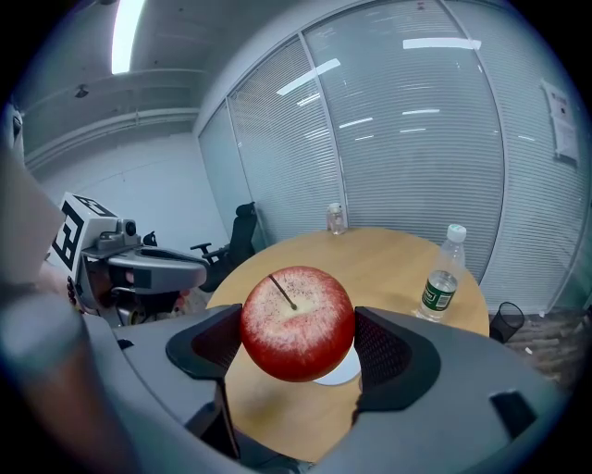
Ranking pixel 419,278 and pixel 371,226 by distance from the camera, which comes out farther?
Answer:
pixel 371,226
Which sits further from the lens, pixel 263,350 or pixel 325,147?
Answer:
pixel 325,147
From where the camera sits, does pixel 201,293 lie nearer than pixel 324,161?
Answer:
no
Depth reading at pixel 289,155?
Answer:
104.1 cm
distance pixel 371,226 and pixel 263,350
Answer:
99.5 cm
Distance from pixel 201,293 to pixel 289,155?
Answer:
205.9 cm
